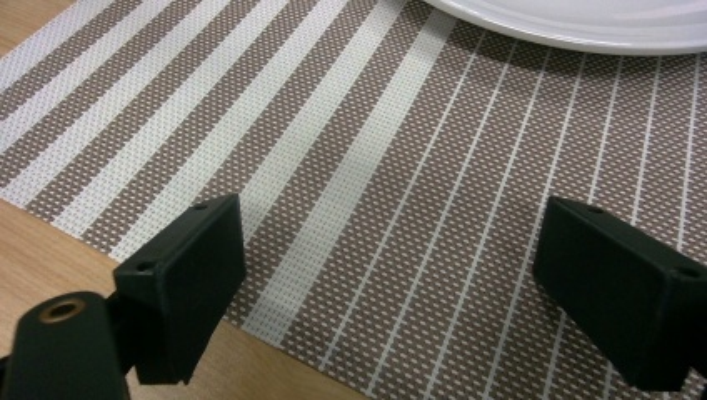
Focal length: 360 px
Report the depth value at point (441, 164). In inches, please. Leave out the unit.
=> 4.6
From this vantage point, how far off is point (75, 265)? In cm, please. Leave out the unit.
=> 10.3
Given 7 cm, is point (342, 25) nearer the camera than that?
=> Nope.
